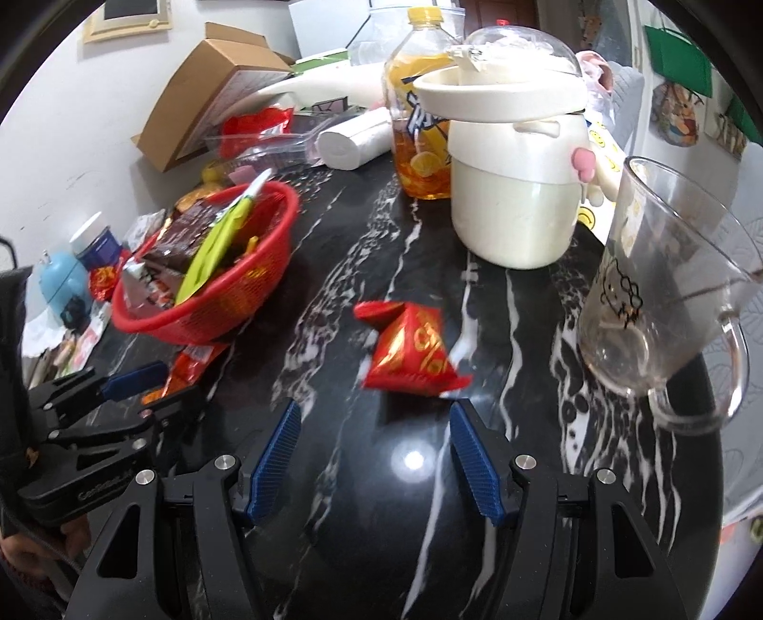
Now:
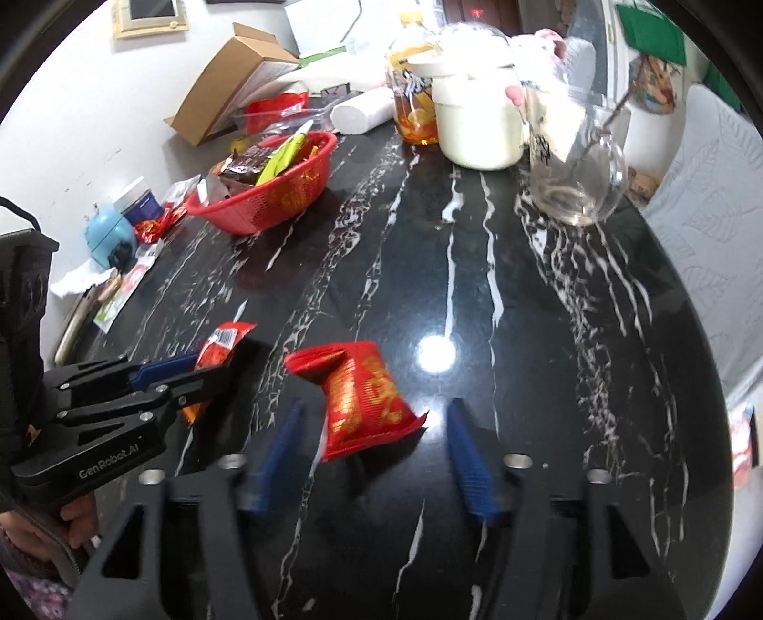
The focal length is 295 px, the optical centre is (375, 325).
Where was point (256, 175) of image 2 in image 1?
[188, 261]
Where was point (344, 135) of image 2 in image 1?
[331, 170]
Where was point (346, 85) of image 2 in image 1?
[343, 99]
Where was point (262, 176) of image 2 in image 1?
[190, 272]
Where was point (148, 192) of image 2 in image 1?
[107, 230]
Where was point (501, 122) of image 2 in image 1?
[554, 206]
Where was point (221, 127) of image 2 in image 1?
[192, 148]
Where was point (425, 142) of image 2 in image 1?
[432, 196]
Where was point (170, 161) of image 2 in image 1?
[138, 187]
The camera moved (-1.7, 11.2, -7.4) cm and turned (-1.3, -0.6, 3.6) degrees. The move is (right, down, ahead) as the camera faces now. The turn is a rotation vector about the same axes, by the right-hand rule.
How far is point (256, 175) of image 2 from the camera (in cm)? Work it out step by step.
Same point in image 1: (188, 261)
Lens distortion: too large to triangulate
Depth: about 25.7 cm
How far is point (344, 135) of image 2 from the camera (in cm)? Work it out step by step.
Same point in image 1: (331, 170)
Lens distortion: too large to triangulate
Depth: about 43.6 cm
